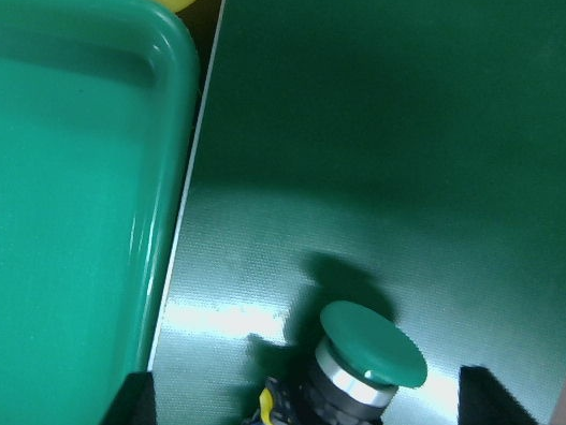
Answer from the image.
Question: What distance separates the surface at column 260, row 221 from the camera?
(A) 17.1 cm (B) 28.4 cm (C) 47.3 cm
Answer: A

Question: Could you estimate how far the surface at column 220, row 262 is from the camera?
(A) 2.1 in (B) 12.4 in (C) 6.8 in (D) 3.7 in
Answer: C

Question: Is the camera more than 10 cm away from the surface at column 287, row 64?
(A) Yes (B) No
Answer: A

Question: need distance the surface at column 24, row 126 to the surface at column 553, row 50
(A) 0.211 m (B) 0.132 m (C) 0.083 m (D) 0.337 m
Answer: A

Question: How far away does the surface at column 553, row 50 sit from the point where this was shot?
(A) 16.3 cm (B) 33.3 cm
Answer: A

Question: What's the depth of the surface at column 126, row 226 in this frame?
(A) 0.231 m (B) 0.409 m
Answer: A

